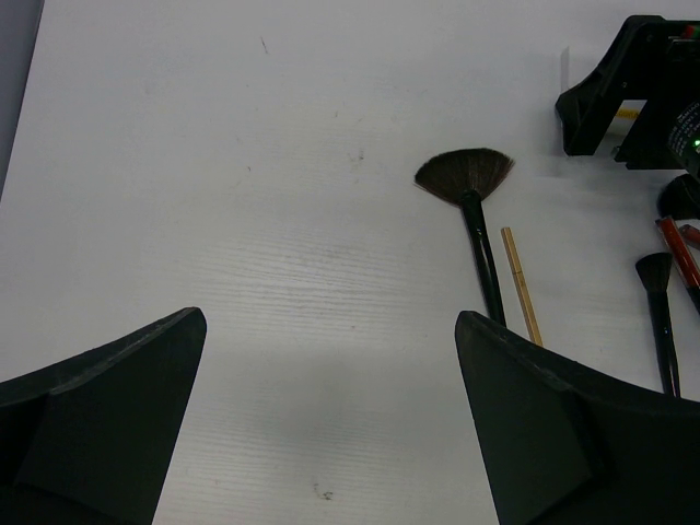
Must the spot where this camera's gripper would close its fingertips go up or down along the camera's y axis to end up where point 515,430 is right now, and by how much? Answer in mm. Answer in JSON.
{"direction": "down", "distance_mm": 20}

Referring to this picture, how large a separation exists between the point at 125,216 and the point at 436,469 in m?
0.319

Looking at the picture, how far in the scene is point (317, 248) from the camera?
350 millimetres

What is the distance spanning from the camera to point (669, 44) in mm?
261

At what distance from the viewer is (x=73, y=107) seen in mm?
352

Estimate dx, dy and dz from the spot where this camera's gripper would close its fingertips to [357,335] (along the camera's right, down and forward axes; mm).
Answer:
(14, 36, 193)

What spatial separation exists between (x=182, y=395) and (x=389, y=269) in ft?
0.787

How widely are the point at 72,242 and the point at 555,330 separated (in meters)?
0.399

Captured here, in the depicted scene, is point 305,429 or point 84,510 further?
point 305,429

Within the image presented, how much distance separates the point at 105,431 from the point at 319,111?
327mm

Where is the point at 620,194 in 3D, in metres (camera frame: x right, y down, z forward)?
(0.246, -0.067, 0.378)

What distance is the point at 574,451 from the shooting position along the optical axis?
0.073 metres

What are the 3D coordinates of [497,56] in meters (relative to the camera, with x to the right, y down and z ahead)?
(0.139, -0.195, 0.388)

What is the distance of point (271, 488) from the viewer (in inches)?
12.65

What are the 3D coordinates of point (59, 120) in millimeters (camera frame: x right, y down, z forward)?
(-237, -123, 349)

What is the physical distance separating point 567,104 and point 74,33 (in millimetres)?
423

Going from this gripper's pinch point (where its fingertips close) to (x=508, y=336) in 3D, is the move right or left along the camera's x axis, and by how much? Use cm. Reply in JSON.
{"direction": "right", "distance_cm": 4.9}

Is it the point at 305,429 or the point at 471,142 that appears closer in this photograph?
the point at 305,429

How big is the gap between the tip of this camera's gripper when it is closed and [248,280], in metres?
0.206

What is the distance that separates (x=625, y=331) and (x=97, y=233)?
44.4cm

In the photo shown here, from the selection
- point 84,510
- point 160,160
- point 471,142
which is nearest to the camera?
point 84,510

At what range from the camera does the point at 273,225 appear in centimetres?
35.0

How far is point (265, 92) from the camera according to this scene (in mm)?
366

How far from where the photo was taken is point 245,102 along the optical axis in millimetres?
363

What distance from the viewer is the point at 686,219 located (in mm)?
378

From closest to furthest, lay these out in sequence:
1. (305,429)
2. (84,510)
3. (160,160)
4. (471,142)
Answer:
(84,510)
(305,429)
(160,160)
(471,142)

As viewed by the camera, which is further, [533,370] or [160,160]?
[160,160]
